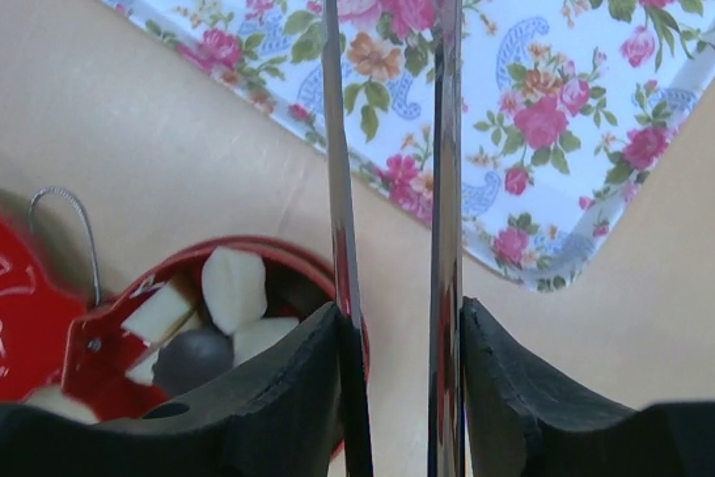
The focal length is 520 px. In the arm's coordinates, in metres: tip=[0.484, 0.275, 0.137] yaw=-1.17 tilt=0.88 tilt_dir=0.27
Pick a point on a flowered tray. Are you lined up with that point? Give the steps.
Flowered tray: at (603, 28)
Going straight down, the gripper lands at: (378, 284)
Offset right in the image ≈ 0.110 m
Offset up in the image ≈ 0.123 m
Image right, in the arm's axes = (cos(yaw), sin(yaw)) = (cos(-1.17), sin(-1.17)) = (0.390, -0.921)
Image up, in the arm's axes = (-sin(yaw), cos(yaw)) = (0.921, 0.390)
Move = offset right × image right + offset up × image up = 0.110 × (0.390, -0.921) + 0.123 × (0.921, 0.390) = (0.156, -0.053) m
Goal = tip + move = (0.484, 0.275) + (0.156, -0.053) = (0.640, 0.222) m
Distance to move = √(0.156² + (-0.053)²) = 0.165 m
Lined up (within 0.02 m)? 0.165 ≥ 0.02, so no
